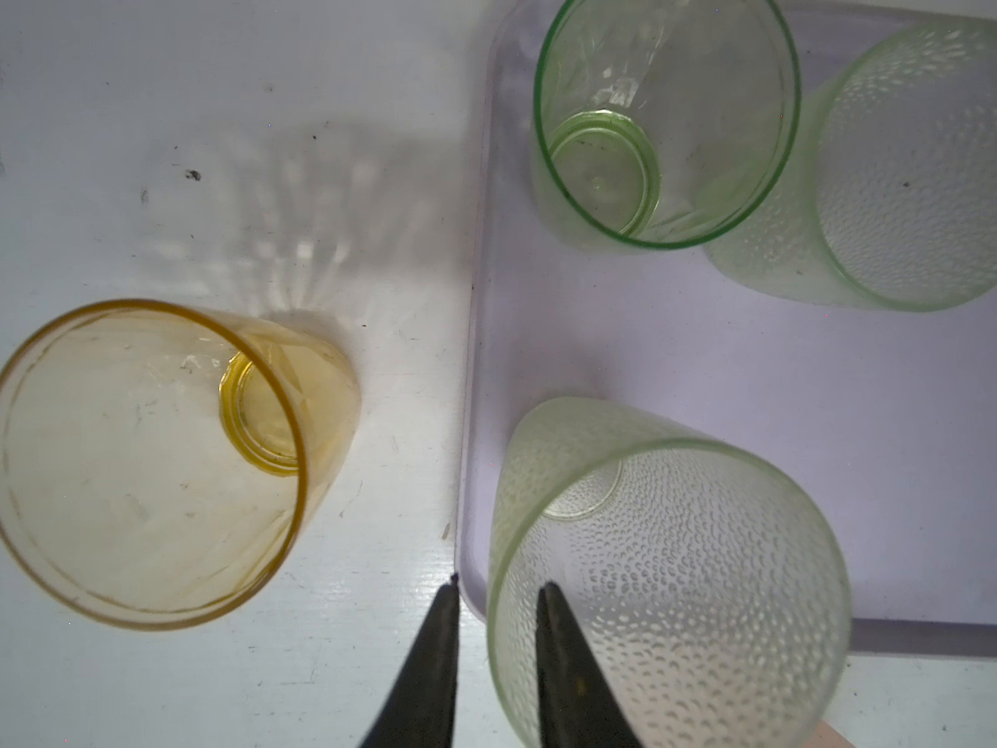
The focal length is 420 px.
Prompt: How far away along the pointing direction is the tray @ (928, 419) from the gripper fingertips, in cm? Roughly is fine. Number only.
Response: 11

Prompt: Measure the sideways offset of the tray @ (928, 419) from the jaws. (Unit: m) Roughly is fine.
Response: right by 0.21

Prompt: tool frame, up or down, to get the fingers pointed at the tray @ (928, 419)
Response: down

